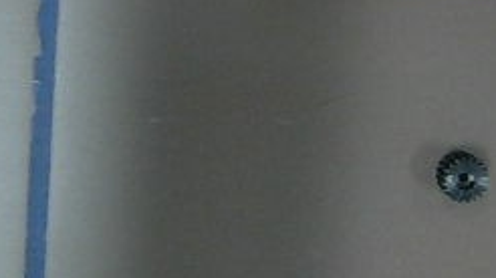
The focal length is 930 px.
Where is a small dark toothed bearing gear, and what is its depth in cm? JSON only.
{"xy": [460, 172], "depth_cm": 39.9}
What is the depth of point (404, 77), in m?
0.40
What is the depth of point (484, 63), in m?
0.39
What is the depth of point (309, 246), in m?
0.41
